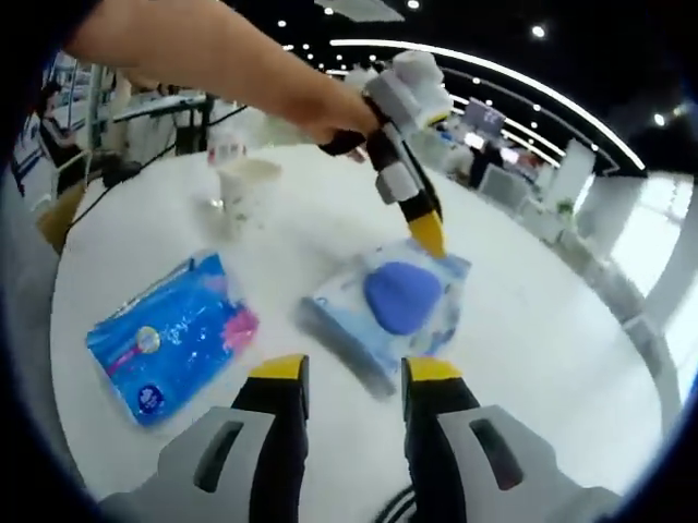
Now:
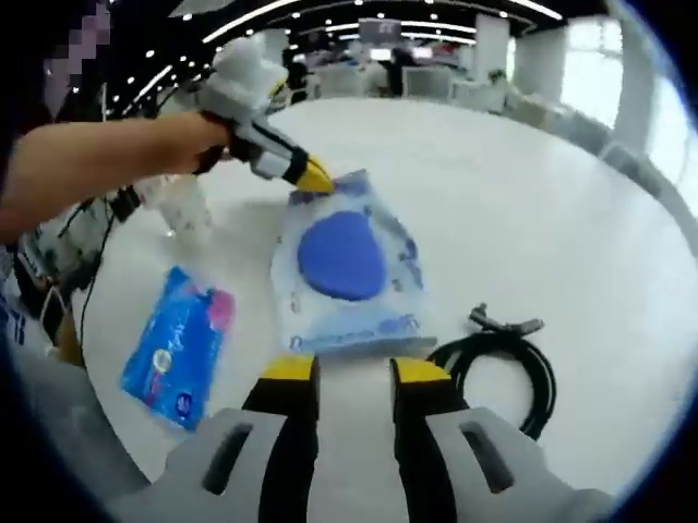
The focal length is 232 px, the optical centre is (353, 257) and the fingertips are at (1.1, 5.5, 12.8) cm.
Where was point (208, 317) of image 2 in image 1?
[223, 326]
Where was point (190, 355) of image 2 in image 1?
[182, 354]
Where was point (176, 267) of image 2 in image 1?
[215, 252]
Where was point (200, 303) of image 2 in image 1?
[220, 308]
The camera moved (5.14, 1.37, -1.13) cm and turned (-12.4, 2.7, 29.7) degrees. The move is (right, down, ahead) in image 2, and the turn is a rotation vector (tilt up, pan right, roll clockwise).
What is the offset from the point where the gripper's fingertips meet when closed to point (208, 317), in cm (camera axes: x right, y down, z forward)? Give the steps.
Same point in image 1: (223, 326)
Lens distortion: too large to triangulate
Depth ≈ 16.7 cm
Right of the camera ≈ -12.5 cm
Down from the camera ≈ 5.2 cm
Offset = (right, down, depth) − fingertips = (-12.5, 5.2, 16.7) − (1.1, 5.5, 12.8) = (-13.6, -0.3, 3.9) cm
If I closed now, would that point be between the fingertips? no
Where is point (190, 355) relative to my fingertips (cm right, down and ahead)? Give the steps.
Same point in image 1: (182, 354)
Lens distortion: too large to triangulate
Depth ≈ 14.1 cm
Right of the camera ≈ -13.3 cm
Down from the camera ≈ 8.0 cm
Offset = (right, down, depth) − fingertips = (-13.3, 8.0, 14.1) − (1.1, 5.5, 12.8) = (-14.4, 2.5, 1.3) cm
If I closed now, would that point be between the fingertips? no
